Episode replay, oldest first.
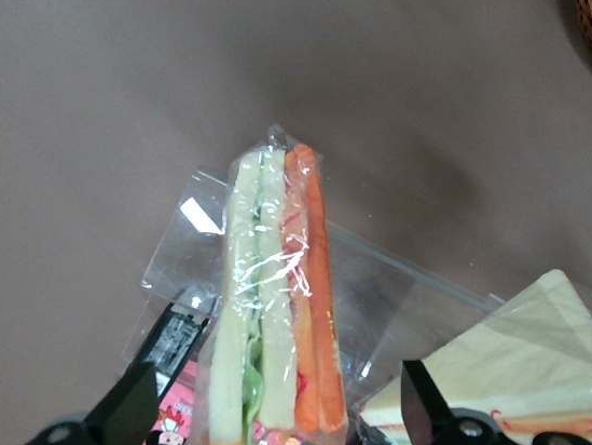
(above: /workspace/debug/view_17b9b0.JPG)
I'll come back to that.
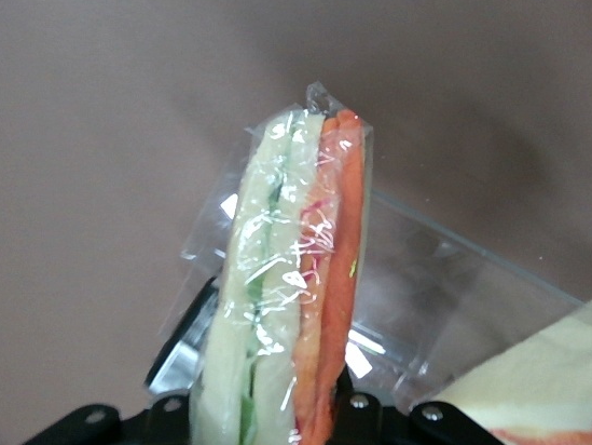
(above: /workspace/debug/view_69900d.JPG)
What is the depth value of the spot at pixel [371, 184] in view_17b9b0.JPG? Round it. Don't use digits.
Thirty-nine centimetres
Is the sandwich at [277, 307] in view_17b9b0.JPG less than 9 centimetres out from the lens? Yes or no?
No
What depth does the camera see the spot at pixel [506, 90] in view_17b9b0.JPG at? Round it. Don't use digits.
Thirty-nine centimetres
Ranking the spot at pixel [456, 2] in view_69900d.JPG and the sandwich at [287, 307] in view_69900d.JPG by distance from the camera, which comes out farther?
The spot at pixel [456, 2] in view_69900d.JPG
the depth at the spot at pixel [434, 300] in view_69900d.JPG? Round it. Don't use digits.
Thirty-seven centimetres
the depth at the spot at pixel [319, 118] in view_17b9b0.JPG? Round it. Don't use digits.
Thirty-eight centimetres
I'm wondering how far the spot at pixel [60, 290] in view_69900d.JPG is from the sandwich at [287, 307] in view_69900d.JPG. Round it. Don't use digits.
Thirty-three centimetres
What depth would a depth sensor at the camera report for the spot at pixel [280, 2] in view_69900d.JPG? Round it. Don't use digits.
Thirty-four centimetres
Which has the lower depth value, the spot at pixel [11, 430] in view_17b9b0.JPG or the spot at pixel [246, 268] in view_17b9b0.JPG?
The spot at pixel [246, 268] in view_17b9b0.JPG
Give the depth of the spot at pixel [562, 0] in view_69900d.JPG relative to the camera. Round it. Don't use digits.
Thirty-three centimetres
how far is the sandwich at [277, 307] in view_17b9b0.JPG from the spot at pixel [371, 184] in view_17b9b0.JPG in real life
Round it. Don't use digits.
Twenty-four centimetres
